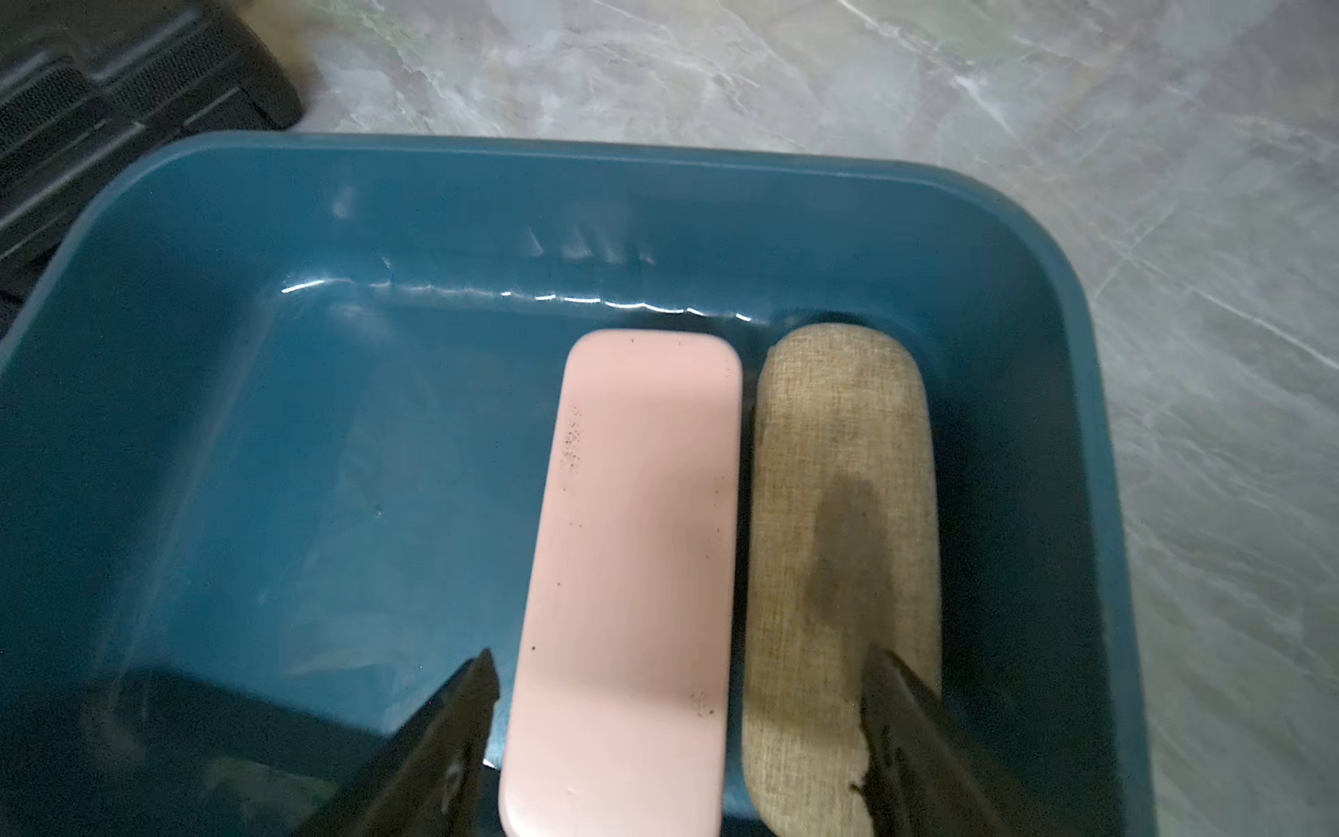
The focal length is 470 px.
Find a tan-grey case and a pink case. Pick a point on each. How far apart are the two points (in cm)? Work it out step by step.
Tan-grey case: pixel (840, 506), depth ~ 15.4 cm
Pink case: pixel (638, 543), depth ~ 16.1 cm
Difference across the image ~ 6.7 cm
Depth difference = 16.1 - 15.4 = 0.7 cm
Total distance = sqrt(difference across the image**2 + depth difference**2) = sqrt(6.7**2 + 0.7**2) = 6.7 cm
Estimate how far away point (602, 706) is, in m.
0.15
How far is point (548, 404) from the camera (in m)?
0.21
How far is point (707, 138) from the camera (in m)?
0.25
